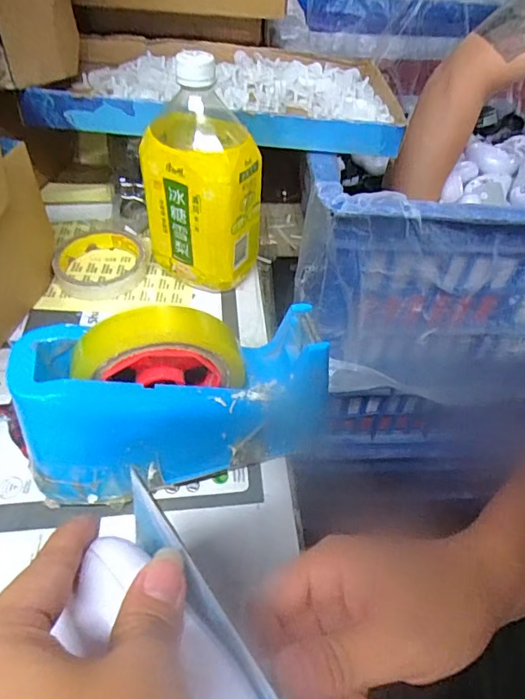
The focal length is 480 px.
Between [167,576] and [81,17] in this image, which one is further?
[81,17]

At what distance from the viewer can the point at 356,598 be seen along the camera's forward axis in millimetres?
214

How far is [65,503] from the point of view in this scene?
0.328 metres

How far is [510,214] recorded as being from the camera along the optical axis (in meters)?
0.428

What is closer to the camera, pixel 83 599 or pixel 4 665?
pixel 4 665

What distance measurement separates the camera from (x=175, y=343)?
0.276 meters

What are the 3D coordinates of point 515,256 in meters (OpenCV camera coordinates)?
(0.254, -0.093, 0.477)

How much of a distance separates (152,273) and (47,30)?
0.249m

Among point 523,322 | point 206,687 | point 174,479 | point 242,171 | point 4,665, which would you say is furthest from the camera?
point 523,322

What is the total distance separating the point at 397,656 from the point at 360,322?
0.375 meters

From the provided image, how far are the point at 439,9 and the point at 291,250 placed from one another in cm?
81.0

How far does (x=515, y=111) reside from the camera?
1091 millimetres

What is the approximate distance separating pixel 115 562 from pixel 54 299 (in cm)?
33.8

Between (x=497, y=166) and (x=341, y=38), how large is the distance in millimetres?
547

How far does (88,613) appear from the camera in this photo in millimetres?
181

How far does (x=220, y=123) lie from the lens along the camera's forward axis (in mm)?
428

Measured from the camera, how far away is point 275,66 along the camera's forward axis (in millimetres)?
573

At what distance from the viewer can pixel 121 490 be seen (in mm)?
322

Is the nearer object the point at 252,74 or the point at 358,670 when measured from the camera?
the point at 358,670

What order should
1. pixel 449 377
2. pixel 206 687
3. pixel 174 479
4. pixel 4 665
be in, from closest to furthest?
pixel 4 665 → pixel 206 687 → pixel 174 479 → pixel 449 377

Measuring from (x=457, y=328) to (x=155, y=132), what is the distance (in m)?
0.378

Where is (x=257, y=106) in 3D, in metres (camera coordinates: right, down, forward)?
(-0.005, -0.272, 0.534)

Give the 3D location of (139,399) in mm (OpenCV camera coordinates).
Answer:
(-73, 29, 292)
